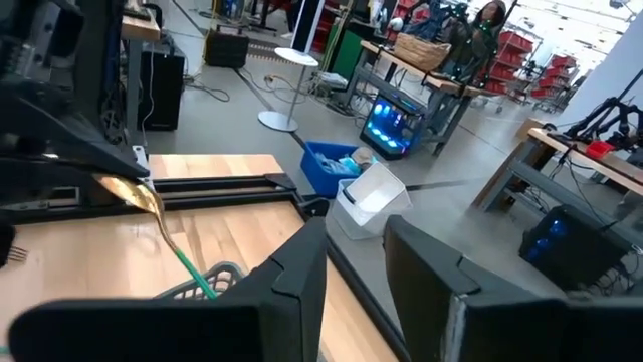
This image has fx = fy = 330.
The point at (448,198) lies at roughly 3.1 meters from the camera.
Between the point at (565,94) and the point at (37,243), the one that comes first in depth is the point at (37,243).
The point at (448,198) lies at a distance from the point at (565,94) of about 3.5 meters.
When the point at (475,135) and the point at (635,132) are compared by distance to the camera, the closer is the point at (635,132).
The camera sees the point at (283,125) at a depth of 3.2 meters.
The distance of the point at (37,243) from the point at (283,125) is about 2.8 meters.
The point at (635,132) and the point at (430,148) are 1.9 meters apart.
